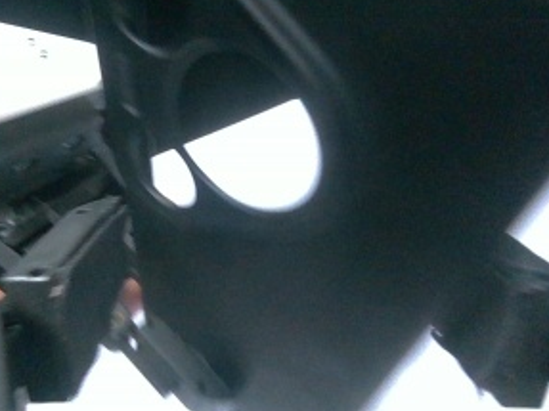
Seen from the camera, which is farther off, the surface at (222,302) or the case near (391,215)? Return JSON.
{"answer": "surface at (222,302)"}
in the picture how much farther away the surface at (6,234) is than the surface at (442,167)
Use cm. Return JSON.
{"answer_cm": 6.9}
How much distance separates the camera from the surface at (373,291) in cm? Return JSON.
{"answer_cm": 6.9}
